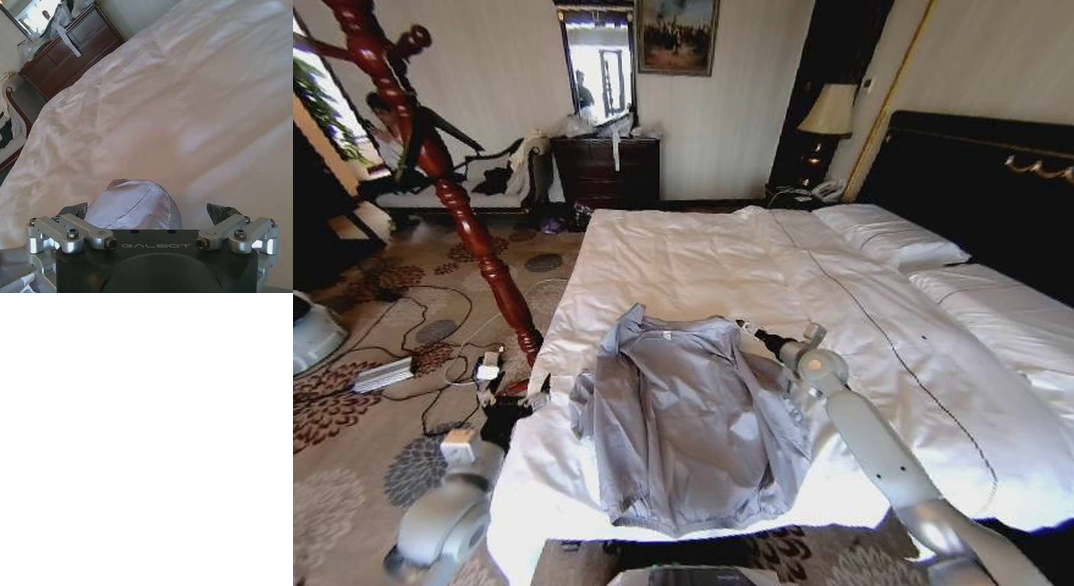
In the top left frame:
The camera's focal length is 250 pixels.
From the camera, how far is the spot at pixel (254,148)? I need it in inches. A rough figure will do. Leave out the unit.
13
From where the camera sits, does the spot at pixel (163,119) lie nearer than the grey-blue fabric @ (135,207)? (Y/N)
N
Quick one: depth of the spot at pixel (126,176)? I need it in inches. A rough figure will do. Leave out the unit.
19
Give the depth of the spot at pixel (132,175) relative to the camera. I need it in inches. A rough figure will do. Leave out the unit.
18
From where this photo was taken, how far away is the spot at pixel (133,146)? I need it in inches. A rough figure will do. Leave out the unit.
20
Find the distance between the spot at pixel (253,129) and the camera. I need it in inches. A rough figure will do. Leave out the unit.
14
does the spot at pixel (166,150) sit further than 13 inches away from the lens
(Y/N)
Y
